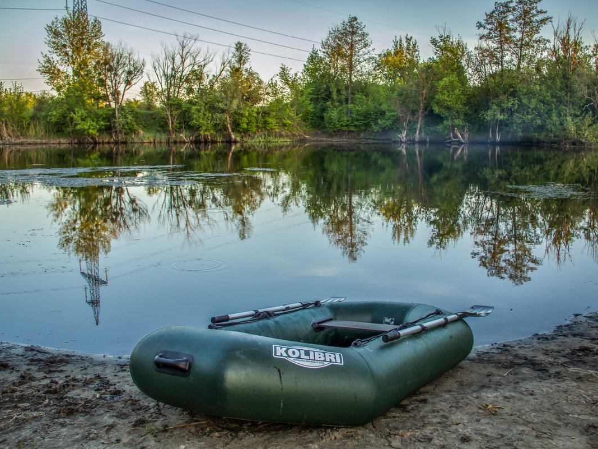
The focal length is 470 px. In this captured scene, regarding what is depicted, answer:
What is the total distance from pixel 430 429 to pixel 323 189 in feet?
40.4

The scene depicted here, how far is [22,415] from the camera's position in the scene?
3262 millimetres

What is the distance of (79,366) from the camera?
406 centimetres

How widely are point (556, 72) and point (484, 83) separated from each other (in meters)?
6.15

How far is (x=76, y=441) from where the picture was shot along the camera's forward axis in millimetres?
2990

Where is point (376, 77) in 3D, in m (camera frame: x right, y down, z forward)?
(9.33, -17.62, 56.75)

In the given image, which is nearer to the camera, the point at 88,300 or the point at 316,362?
the point at 316,362

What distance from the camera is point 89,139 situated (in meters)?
46.0

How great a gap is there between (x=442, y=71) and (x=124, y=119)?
1219 inches

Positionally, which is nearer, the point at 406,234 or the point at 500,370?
the point at 500,370

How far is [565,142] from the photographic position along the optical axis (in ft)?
125

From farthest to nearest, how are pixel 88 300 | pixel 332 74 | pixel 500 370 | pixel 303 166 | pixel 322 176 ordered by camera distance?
1. pixel 332 74
2. pixel 303 166
3. pixel 322 176
4. pixel 88 300
5. pixel 500 370

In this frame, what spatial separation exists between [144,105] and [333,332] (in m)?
53.5

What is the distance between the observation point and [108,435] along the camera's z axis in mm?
3064

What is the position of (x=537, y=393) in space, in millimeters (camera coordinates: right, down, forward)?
(1767, 1254, 3476)

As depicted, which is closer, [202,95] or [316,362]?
[316,362]

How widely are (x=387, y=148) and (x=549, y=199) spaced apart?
2781 cm

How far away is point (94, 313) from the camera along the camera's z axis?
5.39m

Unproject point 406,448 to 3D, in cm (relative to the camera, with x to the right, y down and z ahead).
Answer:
(66, 137, 289)

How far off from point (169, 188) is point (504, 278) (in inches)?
446

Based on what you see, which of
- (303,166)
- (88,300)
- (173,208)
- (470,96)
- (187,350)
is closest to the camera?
(187,350)

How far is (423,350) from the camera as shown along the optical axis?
11.7 feet

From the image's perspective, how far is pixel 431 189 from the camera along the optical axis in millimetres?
15053
